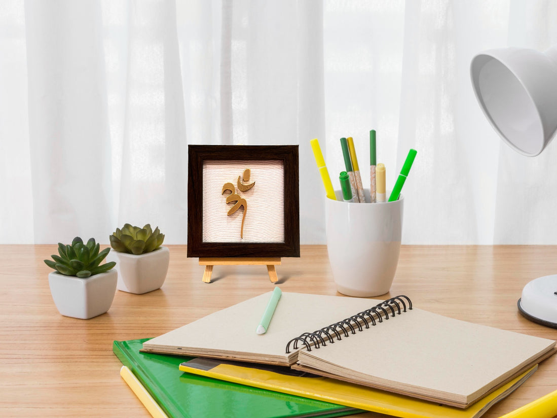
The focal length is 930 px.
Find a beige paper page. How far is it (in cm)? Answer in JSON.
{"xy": [434, 353], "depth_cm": 85.8}
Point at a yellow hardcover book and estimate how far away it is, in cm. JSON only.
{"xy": [351, 390], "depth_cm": 81.7}
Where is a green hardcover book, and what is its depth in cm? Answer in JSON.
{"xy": [216, 398], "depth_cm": 80.8}
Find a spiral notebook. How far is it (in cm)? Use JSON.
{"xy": [365, 345], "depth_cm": 87.1}
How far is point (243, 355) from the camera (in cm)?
86.1
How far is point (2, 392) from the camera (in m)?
0.837
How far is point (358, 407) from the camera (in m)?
0.790
